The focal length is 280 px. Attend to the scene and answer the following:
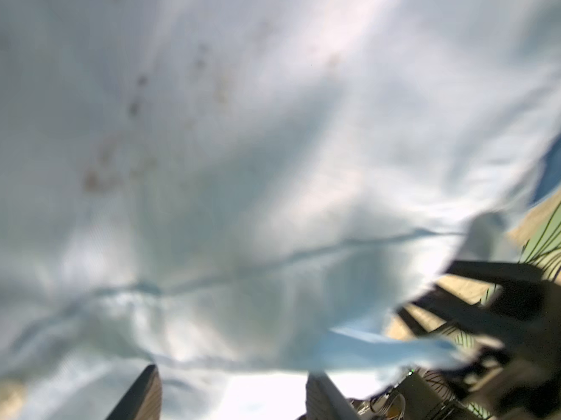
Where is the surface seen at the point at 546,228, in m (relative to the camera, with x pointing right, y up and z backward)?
(0.430, -0.029, -0.552)

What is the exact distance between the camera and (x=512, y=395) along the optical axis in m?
0.182

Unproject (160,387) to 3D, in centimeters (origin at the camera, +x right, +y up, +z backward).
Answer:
(-3.8, -5.3, -8.4)

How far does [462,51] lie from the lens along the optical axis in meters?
0.087

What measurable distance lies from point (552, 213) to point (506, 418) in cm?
46.7

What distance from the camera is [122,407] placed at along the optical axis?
6.6cm

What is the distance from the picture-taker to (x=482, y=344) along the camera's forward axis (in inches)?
7.16

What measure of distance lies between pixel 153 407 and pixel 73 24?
9.2 cm

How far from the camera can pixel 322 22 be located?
67 millimetres

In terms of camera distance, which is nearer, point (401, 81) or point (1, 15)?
point (1, 15)

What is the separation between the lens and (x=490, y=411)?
19.1 cm

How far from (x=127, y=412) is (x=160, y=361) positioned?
70 mm

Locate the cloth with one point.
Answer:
(184, 152)

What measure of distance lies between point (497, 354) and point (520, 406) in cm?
2.6

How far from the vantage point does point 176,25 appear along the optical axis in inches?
2.27

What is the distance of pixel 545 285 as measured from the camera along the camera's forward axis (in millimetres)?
189
